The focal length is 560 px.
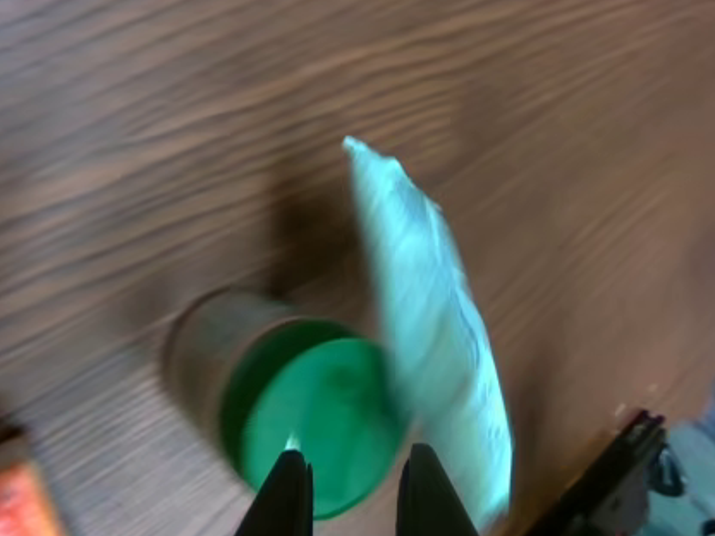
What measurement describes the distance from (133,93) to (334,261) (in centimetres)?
11.6

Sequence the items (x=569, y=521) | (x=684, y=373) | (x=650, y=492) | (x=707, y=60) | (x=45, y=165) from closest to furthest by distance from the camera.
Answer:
(x=45, y=165), (x=569, y=521), (x=707, y=60), (x=650, y=492), (x=684, y=373)

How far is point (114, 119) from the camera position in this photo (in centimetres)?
20.5

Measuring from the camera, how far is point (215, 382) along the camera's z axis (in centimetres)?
18.8

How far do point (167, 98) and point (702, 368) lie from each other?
551 mm

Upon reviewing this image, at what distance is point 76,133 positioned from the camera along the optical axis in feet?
0.652

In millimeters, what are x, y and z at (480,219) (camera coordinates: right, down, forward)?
(71, -28, 328)

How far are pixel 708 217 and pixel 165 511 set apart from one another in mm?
496

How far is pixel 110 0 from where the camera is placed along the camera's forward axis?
198 mm

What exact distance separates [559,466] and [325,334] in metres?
0.322

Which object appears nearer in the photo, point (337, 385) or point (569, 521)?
point (337, 385)

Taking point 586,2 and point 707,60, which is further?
point 707,60

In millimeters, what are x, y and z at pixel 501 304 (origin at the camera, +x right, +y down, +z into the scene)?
(90, 24, 353)

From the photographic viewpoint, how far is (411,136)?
0.947 feet

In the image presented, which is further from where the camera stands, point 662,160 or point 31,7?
point 662,160

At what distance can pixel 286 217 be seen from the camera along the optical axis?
254 mm

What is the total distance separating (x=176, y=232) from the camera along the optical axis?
226 mm

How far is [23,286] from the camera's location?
7.75 inches

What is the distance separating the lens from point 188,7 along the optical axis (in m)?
0.214

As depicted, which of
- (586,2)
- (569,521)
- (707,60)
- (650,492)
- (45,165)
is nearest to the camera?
(45,165)

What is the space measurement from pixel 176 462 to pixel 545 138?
0.916 ft

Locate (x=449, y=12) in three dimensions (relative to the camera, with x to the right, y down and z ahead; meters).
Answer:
(0.047, -0.131, 0.289)

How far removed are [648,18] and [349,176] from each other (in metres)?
0.271
